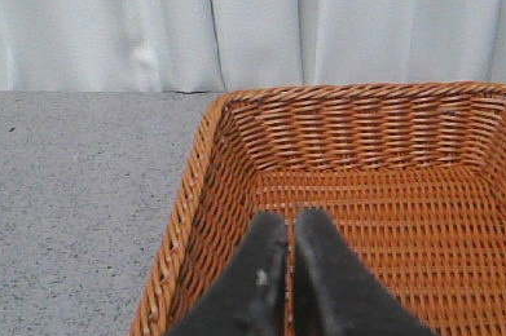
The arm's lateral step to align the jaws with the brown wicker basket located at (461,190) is 13.0 centimeters to the right.
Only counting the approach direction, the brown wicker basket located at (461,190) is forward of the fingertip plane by 30.6 centimeters.
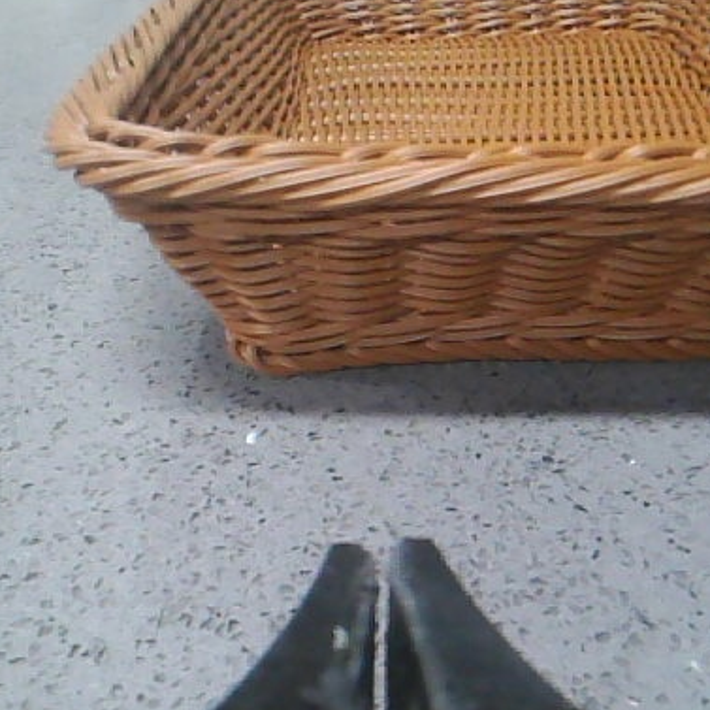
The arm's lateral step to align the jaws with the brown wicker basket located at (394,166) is 0.5 centimeters to the right.
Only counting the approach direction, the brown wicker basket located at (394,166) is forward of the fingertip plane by 8.6 centimeters.
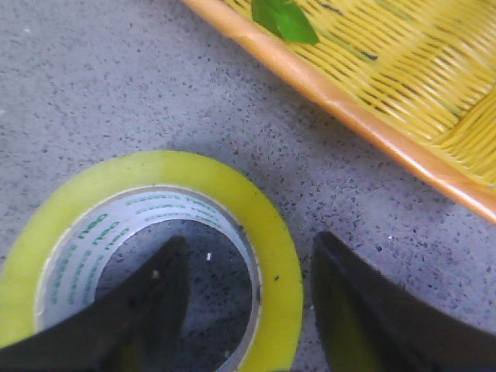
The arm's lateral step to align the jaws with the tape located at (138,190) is 4.3 centimeters to the left.
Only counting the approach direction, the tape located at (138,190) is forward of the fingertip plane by 4.3 centimeters.
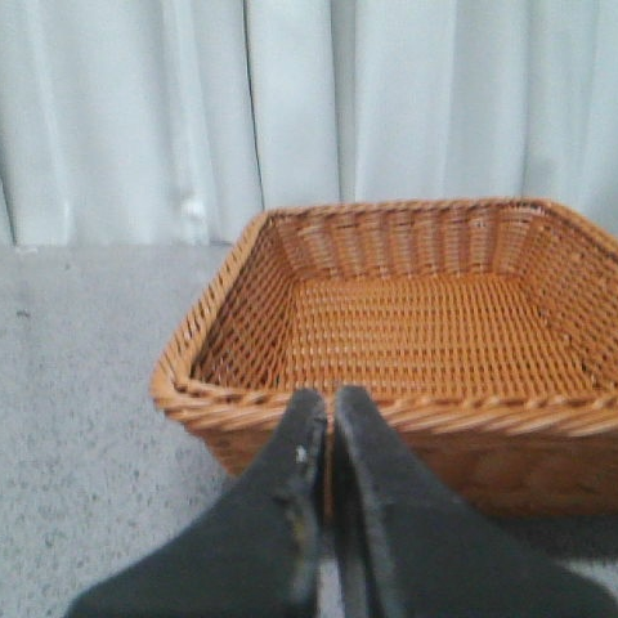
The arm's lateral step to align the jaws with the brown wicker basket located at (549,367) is 12.8 centimeters to the right.
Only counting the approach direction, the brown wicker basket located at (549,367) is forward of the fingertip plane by 21.6 centimeters.
